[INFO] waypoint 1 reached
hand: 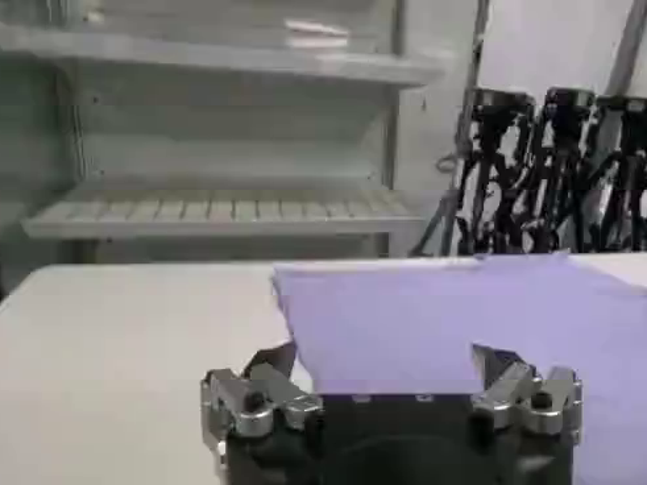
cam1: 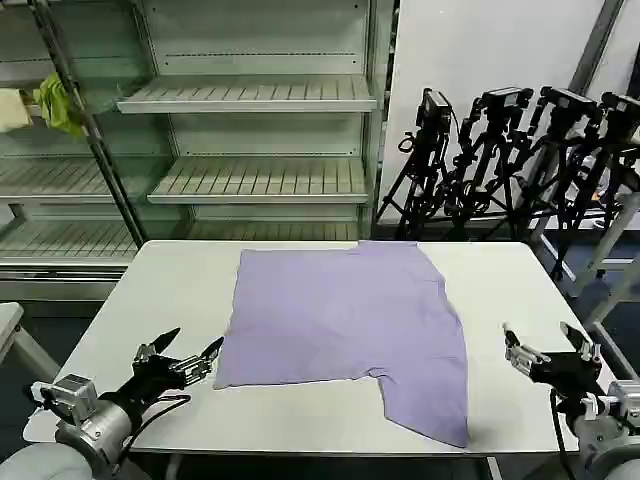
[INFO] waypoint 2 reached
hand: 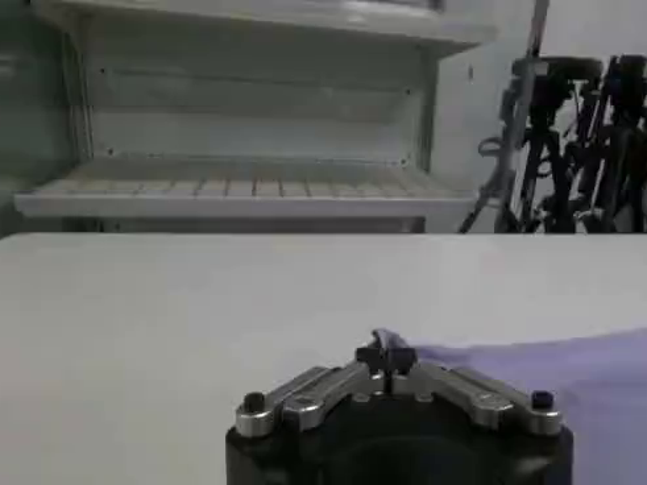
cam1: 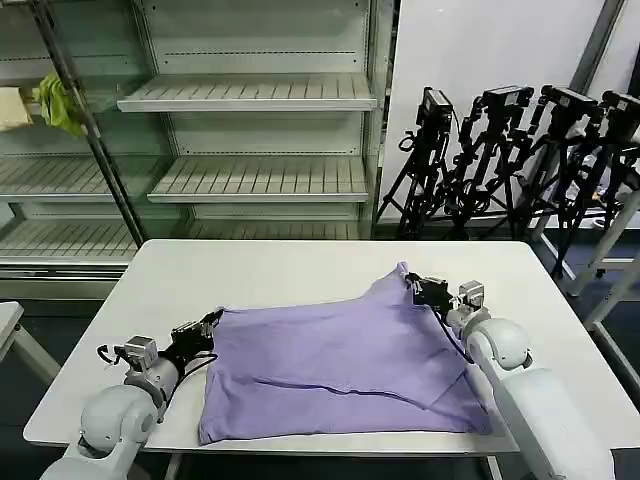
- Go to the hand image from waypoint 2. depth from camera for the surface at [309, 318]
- That's 0.35 metres.
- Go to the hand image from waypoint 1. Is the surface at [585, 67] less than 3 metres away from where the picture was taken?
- yes
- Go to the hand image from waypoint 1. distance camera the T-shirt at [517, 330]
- Looks like 0.52 metres.
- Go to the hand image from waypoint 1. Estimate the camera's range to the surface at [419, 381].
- The surface at [419, 381] sits about 0.43 metres away.
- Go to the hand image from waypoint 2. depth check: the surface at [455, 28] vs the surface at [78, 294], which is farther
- I'd go with the surface at [455, 28].
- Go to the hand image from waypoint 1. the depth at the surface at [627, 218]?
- 1.39 metres or so.
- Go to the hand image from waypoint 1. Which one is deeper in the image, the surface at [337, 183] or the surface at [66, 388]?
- The surface at [337, 183] is further away.
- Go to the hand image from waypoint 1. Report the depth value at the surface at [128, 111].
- About 1.25 metres.
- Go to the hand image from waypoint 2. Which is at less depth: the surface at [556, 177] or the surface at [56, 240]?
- That would be the surface at [56, 240].
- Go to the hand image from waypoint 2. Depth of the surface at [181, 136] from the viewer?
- 1.18 metres, roughly.
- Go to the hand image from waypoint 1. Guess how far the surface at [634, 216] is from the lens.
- About 1.44 metres.
